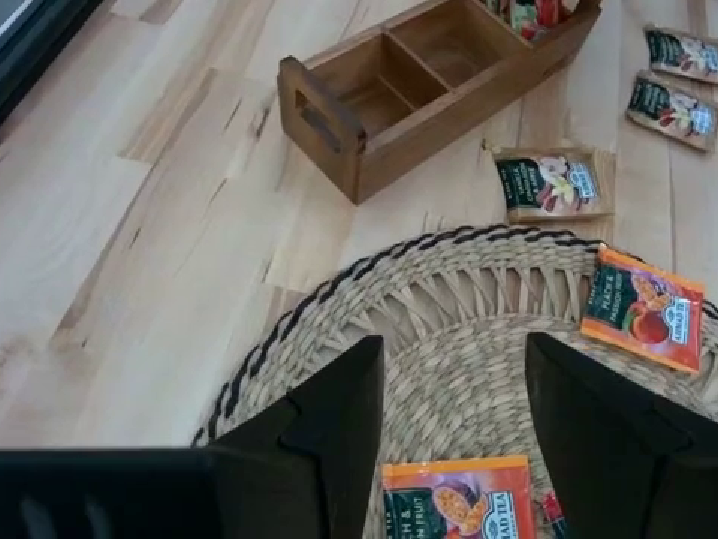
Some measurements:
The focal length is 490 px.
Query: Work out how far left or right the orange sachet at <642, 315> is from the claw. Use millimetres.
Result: About 130 millimetres right, I think.
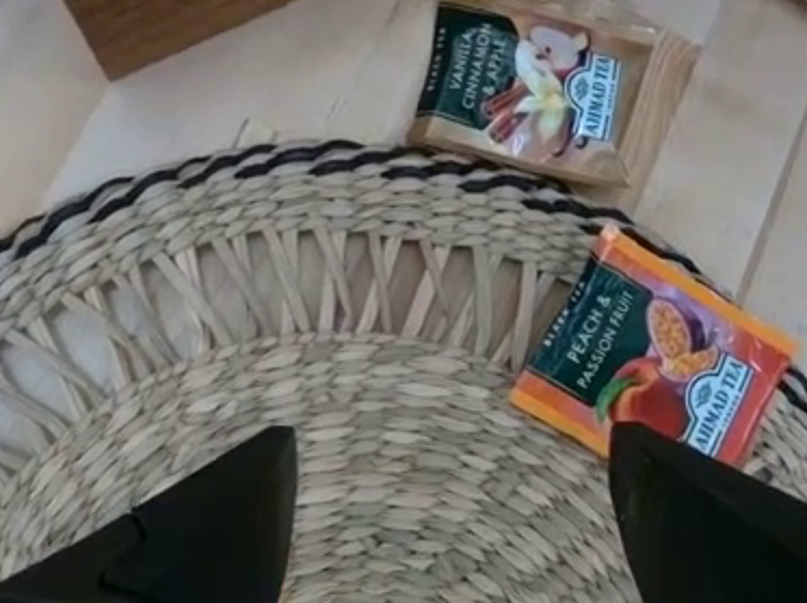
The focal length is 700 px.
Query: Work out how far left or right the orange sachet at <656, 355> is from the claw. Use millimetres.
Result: About 72 millimetres right, I think.
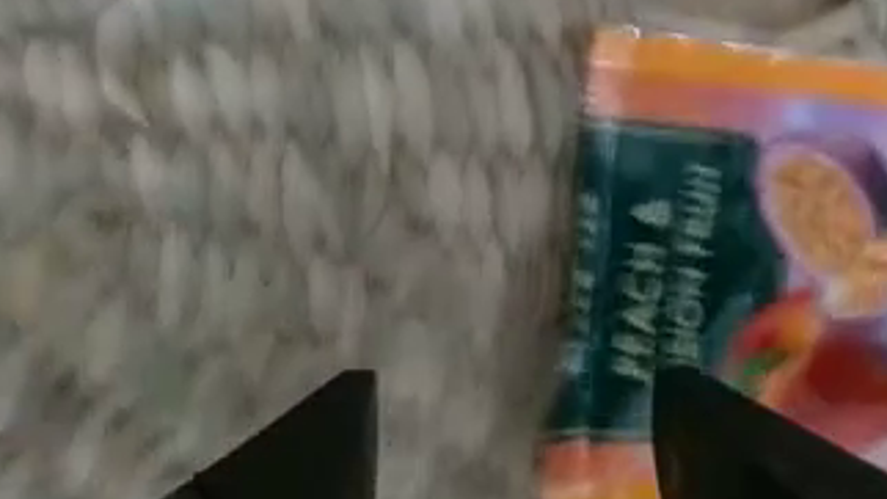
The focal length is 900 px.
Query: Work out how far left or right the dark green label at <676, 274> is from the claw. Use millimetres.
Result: About 19 millimetres right, I think.
